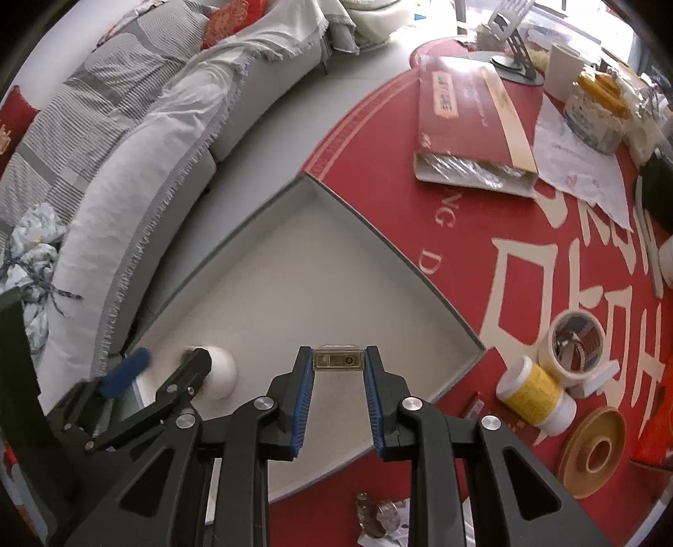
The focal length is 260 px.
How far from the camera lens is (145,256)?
626mm

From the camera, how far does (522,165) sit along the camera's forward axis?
0.176m

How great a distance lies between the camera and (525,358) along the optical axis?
5.21 inches

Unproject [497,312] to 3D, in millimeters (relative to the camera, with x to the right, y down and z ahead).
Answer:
(120, 19, 170)

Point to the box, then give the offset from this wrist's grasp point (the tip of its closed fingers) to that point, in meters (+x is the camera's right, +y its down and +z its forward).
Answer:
(295, 269), offset (-0.039, -0.052, 0.091)

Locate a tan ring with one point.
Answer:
(593,452)

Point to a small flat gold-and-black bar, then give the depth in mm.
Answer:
[339, 361], 127 mm

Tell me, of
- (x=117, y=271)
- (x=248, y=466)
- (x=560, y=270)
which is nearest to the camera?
(x=248, y=466)

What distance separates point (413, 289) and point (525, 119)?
0.289 m

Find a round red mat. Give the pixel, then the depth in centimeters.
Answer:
(484, 219), 19.5 centimeters

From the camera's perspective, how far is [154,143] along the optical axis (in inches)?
20.17

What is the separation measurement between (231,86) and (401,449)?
964mm

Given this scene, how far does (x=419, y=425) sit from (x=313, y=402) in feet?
0.426

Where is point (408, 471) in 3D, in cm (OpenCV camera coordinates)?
(5.1, 13.3, 14.9)

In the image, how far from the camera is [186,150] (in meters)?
0.593

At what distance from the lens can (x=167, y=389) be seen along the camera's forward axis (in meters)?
0.113

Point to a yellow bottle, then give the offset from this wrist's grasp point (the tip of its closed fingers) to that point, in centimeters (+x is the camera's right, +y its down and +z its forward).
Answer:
(534,394), offset (12.0, 2.9, -1.3)

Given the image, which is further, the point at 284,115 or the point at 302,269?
the point at 284,115

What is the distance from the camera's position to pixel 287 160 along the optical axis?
2.961 ft

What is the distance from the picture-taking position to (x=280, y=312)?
21.1cm

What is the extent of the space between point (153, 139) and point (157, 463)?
818 mm

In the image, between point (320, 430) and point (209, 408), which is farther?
point (209, 408)

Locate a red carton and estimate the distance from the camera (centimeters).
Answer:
(467, 126), 20.4 centimeters
